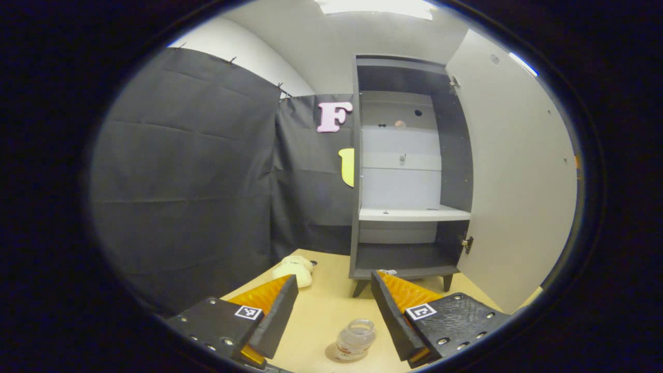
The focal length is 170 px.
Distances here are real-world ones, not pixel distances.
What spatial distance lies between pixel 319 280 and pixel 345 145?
3.750ft

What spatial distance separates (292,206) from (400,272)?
960 mm

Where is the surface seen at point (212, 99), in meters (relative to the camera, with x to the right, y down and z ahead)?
(-0.834, -0.704, 0.785)

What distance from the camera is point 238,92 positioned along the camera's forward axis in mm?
1006

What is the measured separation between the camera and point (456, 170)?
523 millimetres

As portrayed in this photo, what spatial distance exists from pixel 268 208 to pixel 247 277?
0.646 meters

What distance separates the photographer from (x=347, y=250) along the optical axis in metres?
1.107

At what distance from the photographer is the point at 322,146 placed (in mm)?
1364

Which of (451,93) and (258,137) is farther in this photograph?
(258,137)

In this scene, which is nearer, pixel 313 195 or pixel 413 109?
pixel 413 109

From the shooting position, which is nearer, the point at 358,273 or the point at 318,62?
the point at 358,273

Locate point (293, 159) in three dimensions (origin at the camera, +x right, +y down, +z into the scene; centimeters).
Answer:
(-31.5, -26.6, 135.6)

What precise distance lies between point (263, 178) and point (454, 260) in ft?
4.418

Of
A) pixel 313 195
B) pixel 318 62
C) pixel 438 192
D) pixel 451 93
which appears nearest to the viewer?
pixel 451 93

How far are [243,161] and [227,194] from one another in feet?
1.001

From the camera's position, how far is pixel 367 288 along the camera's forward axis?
55.9 centimetres

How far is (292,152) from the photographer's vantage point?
136.9 centimetres

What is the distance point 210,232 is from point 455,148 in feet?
4.378

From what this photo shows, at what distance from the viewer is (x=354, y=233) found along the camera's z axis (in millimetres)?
470

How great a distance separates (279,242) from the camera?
1240 mm

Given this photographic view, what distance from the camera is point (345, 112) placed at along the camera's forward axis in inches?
57.66

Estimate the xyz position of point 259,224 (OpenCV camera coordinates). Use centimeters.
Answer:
(-53.1, 31.3, 112.3)

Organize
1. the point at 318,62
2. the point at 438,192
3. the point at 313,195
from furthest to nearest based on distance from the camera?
the point at 318,62 > the point at 313,195 > the point at 438,192
